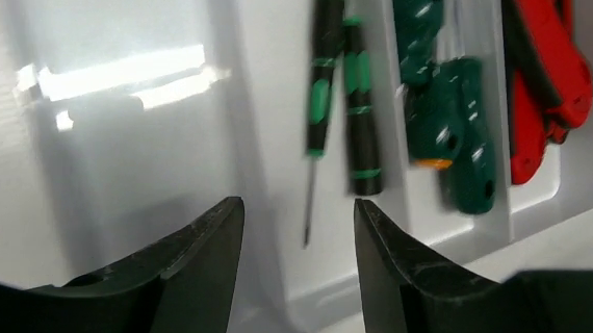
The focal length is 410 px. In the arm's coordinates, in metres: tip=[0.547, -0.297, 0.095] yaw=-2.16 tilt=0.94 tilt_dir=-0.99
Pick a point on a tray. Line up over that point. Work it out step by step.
Tray: pixel (300, 308)
Spot straight below the gripper: (241, 189)
Error right in the picture: about 0.030 m
Error up in the picture: about -0.065 m
Picture right, in the arm's axes = (cos(yaw), sin(yaw)) = (cos(-2.16), sin(-2.16)) = (-0.556, -0.831)
Picture up, in the arm's axes = (-sin(yaw), cos(yaw)) = (0.831, -0.556)
Move = error right * picture right + error up * picture up = 0.030 * (-0.556, -0.831) + (-0.065) * (0.831, -0.556) = (-0.071, 0.011) m
Goal = tip + move = (0.547, -0.297) + (-0.071, 0.011) = (0.476, -0.286) m
Length of the move = sqrt((-0.071)^2 + 0.011^2) = 0.072 m
Lined up before moving (within 0.02 m)? 0.072 >= 0.02, so no
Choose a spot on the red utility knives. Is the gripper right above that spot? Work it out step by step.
Red utility knives: pixel (543, 85)
Spot straight below the gripper: (241, 189)
Error right in the picture: about 0.186 m
Error up in the picture: about 0.060 m
Picture right, in the arm's axes = (cos(yaw), sin(yaw)) = (cos(-2.16), sin(-2.16)) = (-0.556, -0.831)
Picture up, in the arm's axes = (-sin(yaw), cos(yaw)) = (0.831, -0.556)
Move = error right * picture right + error up * picture up = 0.186 * (-0.556, -0.831) + 0.060 * (0.831, -0.556) = (-0.054, -0.188) m
Goal = tip + move = (0.547, -0.297) + (-0.054, -0.188) = (0.493, -0.485) m
Length of the move = sqrt((-0.054)^2 + (-0.188)^2) = 0.196 m
Lined up (within 0.02 m)? 0.196 >= 0.02, so no
